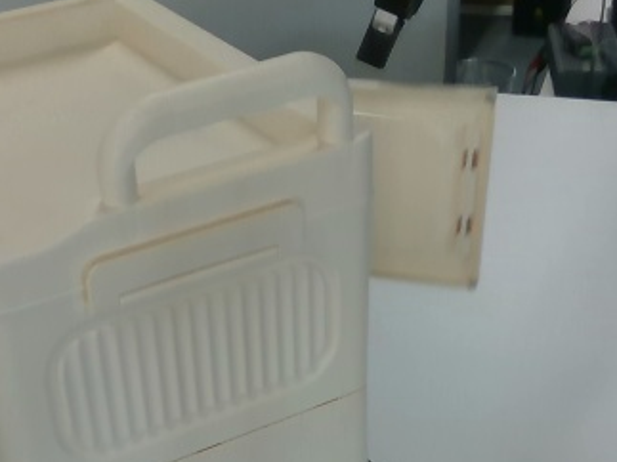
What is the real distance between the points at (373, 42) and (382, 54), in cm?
1.2
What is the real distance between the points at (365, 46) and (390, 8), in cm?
3.3
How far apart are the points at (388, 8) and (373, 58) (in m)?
0.038
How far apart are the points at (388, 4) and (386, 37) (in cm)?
2.5
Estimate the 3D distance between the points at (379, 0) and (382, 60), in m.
0.042
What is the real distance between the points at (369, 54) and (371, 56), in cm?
0.2
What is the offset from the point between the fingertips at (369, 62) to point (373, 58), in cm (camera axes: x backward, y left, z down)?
0.8, -0.2, 0.0
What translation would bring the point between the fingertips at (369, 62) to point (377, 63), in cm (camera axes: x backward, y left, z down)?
0.8, -0.5, 0.4
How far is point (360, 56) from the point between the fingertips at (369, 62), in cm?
1.0
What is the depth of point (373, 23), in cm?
86.4
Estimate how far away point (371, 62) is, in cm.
87.1
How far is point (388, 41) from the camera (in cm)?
86.4
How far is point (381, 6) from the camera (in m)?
0.850
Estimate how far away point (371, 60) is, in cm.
87.1
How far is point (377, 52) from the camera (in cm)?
86.2
